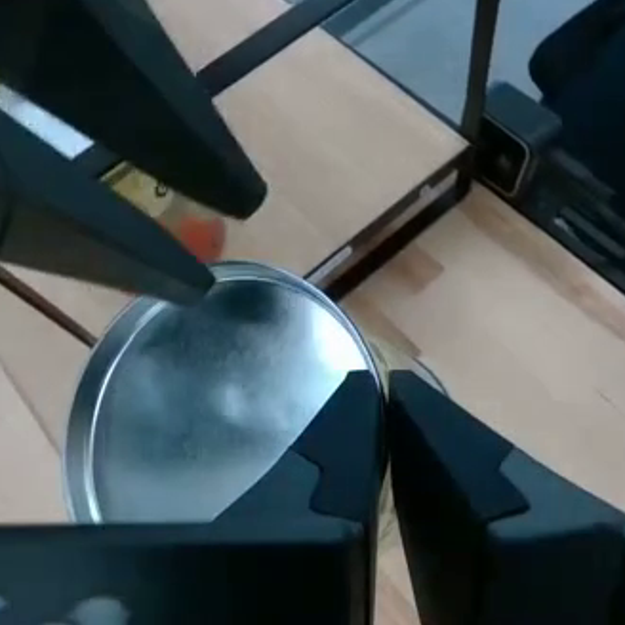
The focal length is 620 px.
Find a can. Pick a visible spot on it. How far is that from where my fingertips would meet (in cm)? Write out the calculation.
Where the fingertips would meet: pixel (381, 399), depth: about 11.0 cm
Can: pixel (214, 374), depth: about 12.4 cm
Forward = object depth - fingertip depth = 12.4 - 11.0 = 1.4 cm
Right of the fingertips: about -3.2 cm
Down from the fingertips: about -0.2 cm
Distance = sqrt(forward^2 + right^2 + down^2) = sqrt(1.4^2 + (-3.2)^2 + (-0.2)^2) = 3.5 cm
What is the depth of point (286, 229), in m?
0.308
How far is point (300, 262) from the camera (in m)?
0.300
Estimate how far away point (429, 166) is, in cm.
31.5
